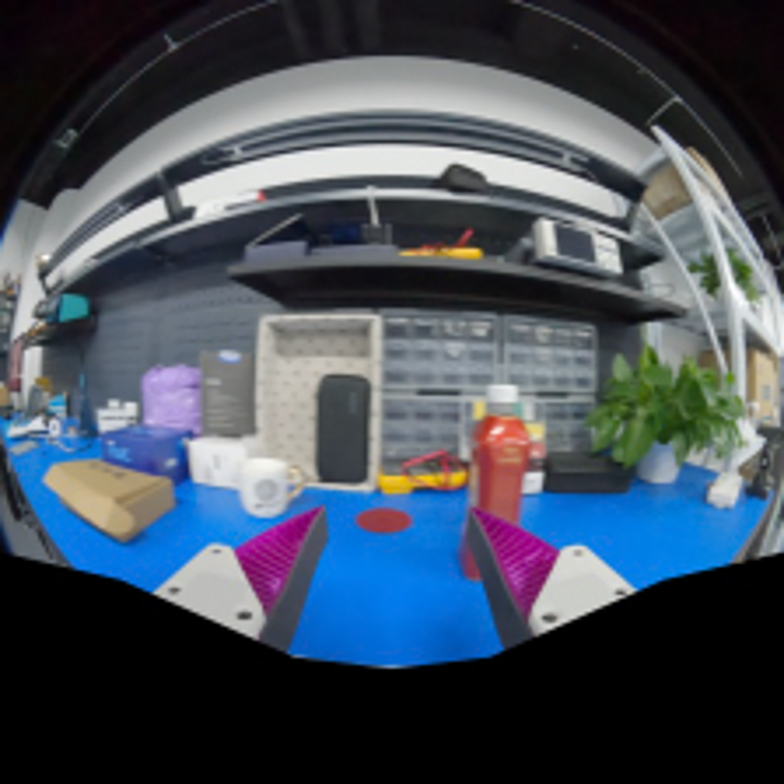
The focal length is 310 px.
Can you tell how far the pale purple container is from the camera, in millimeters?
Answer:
611 millimetres
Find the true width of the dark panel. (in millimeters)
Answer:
107 millimetres
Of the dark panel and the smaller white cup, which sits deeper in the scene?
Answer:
The dark panel
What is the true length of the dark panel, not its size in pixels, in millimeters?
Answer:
216 millimetres
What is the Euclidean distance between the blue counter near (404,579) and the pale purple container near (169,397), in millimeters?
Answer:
679 millimetres
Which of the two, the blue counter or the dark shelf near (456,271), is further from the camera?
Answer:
The dark shelf
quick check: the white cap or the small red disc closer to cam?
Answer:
The white cap
